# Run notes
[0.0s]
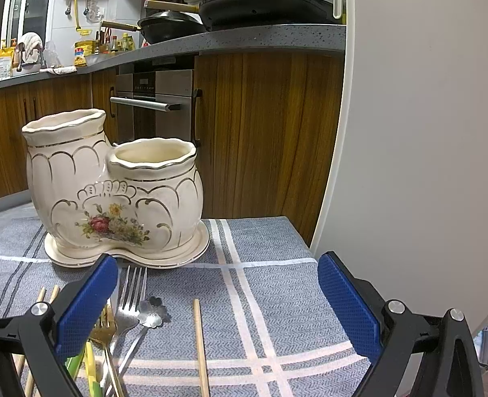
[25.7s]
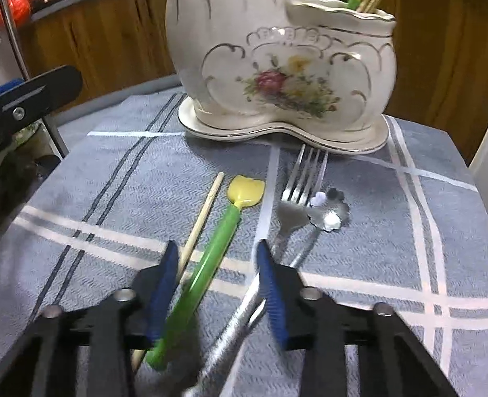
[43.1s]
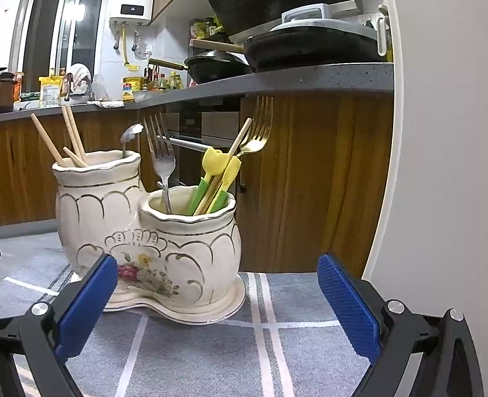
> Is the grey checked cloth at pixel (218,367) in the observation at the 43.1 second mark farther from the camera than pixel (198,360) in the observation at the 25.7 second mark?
Yes
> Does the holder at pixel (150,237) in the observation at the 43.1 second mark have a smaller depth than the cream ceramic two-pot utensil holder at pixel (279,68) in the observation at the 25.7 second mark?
No
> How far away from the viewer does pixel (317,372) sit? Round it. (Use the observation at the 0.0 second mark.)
Around 6 inches
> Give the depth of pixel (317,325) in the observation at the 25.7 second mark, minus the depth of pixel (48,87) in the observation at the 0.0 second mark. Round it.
-36 inches
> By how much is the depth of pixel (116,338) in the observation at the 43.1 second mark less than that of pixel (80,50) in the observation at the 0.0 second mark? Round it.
43 inches
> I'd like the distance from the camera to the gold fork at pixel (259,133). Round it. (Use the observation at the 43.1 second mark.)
Around 10 inches
